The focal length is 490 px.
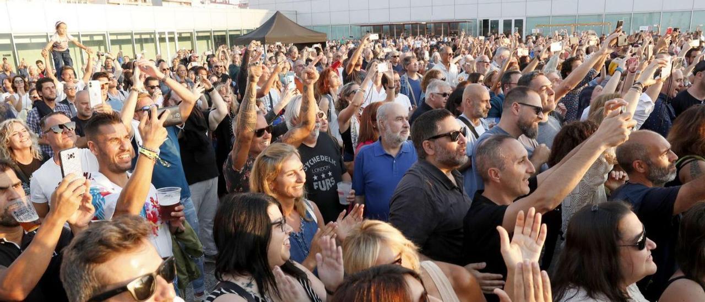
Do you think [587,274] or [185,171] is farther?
[185,171]

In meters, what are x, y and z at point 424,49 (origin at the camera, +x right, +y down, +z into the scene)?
(2.35, -3.31, 15.98)

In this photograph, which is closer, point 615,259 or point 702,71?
point 615,259

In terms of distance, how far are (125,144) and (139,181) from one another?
1.91 feet

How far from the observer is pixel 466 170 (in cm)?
387

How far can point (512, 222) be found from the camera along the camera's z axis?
96.0 inches

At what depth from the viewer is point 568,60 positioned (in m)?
8.38

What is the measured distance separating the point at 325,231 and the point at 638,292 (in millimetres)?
1578

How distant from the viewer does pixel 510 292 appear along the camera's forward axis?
204 centimetres

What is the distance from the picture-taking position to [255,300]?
6.91 feet

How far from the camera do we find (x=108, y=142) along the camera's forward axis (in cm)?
296

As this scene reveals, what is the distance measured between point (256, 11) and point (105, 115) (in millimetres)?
33134

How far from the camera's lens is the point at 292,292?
214cm

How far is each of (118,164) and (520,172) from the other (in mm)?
2411

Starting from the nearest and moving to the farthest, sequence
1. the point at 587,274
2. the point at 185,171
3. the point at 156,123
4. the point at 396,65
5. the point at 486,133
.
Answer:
the point at 587,274
the point at 156,123
the point at 486,133
the point at 185,171
the point at 396,65

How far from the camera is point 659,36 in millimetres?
16203

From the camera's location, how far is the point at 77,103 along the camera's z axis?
5.08 m

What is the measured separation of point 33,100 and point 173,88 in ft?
18.4

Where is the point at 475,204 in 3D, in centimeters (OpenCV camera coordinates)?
(71, 31, 282)

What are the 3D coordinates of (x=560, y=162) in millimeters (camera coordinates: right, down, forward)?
(1217, 66, 2848)

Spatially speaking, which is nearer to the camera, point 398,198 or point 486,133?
point 398,198

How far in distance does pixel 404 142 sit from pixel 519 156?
131cm

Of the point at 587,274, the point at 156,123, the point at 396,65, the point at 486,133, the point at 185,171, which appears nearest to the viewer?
the point at 587,274
